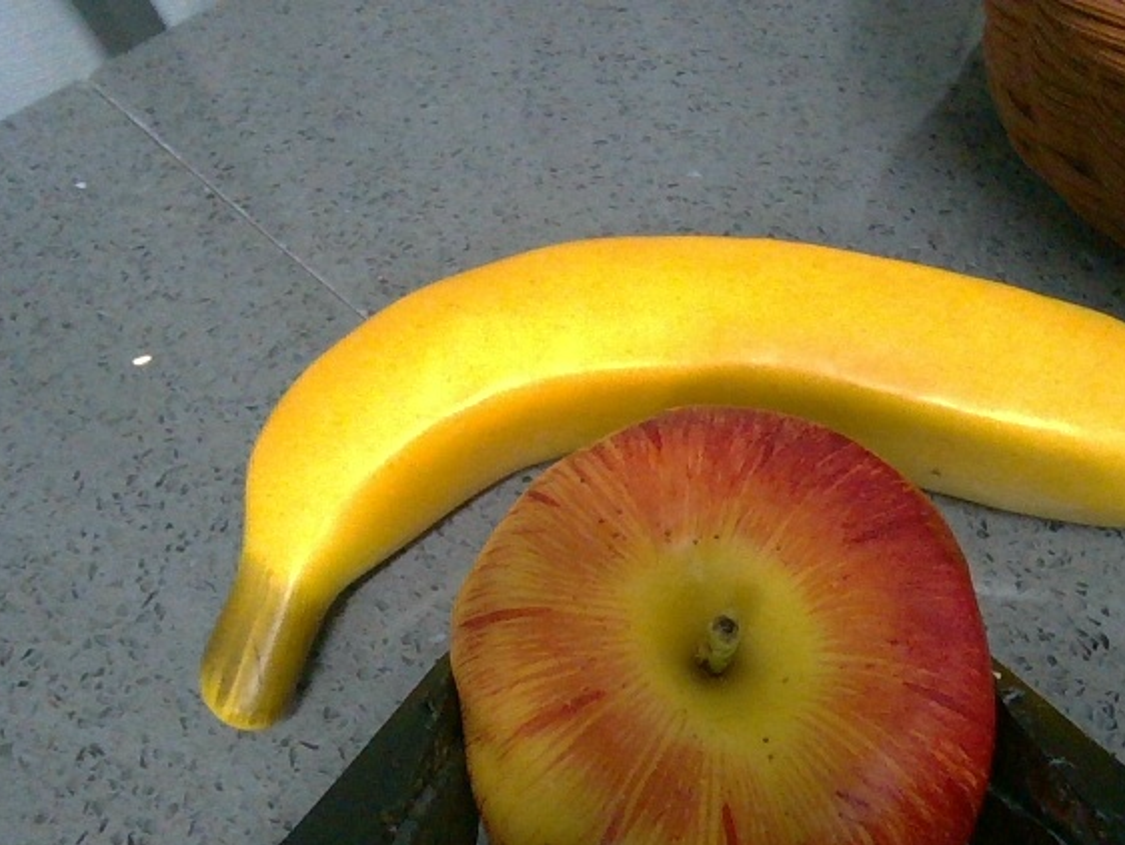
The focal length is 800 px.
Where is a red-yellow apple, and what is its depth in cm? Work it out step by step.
Position in the image: (719, 655)
Edge pixels: (459, 684), (991, 684)
Span in pixels = 991 - 459 = 532 px
Real span ≈ 5.2 cm
Distance from the camera = focal length · real span / span in pixels = 800 · 5.2 / 532 = 7.8 cm
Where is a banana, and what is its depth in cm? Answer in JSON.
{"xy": [1009, 399], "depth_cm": 13.3}
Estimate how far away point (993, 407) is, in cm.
13.3
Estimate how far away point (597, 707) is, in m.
0.07
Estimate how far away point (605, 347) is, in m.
0.14
